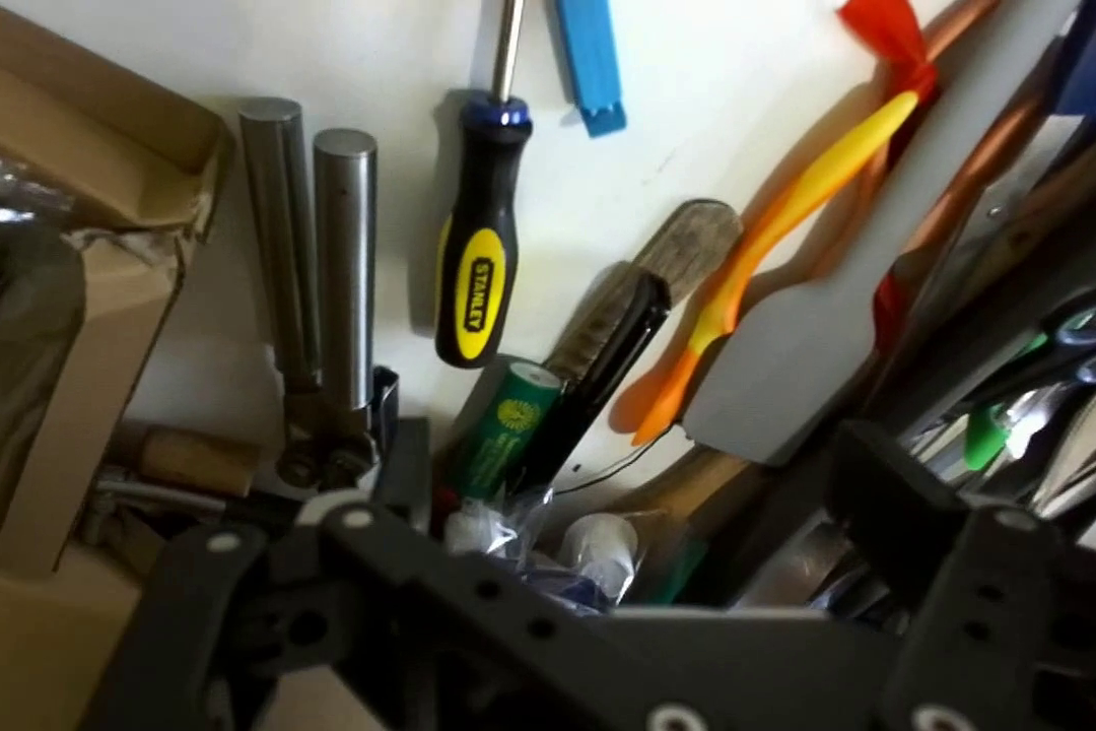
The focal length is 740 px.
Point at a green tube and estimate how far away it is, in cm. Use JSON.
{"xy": [506, 426], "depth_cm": 29.6}
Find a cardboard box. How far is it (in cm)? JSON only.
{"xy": [127, 152], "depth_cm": 22.5}
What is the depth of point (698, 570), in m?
0.346
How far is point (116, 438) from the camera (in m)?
0.304
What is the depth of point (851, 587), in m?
0.377
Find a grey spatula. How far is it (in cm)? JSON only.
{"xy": [775, 377], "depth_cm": 28.7}
